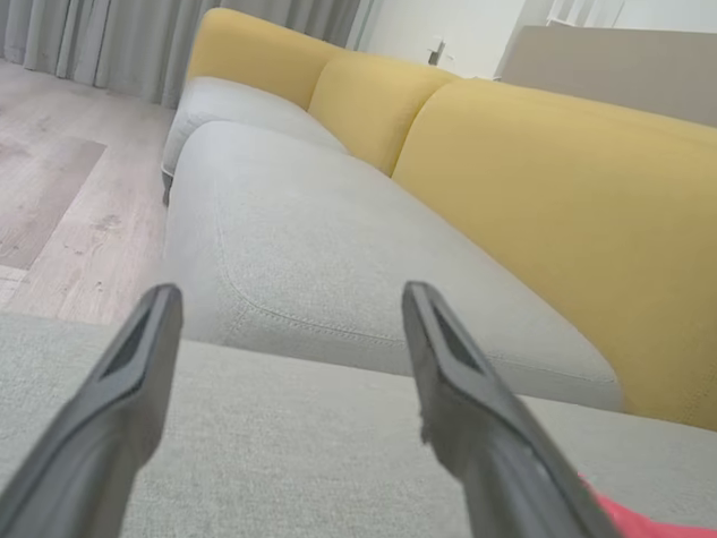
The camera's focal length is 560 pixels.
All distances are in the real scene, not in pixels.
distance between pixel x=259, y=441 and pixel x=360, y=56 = 7.5ft
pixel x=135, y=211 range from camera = 5.1ft
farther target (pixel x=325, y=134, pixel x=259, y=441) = Pixel x=325, y=134
